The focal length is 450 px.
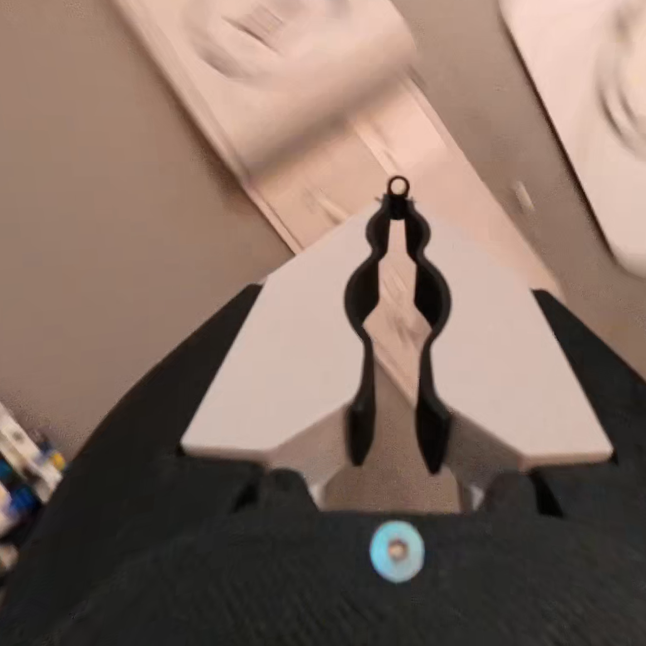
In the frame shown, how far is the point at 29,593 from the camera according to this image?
63 millimetres

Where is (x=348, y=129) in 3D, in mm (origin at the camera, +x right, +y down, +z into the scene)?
(17, -124, 266)

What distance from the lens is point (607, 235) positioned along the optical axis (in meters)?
0.278

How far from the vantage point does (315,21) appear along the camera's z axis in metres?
0.230

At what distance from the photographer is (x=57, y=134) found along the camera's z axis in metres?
0.263

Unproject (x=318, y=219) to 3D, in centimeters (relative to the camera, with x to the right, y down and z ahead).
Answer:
(-0.1, -6.6, 27.2)

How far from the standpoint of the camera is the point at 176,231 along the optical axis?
0.272 meters

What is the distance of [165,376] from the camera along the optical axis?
0.083 meters

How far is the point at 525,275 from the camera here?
283 mm

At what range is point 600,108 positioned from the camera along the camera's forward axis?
26.7 cm

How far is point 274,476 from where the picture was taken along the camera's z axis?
6.7 centimetres

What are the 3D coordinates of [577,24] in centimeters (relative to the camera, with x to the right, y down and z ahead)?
(17.9, -21.2, 25.9)
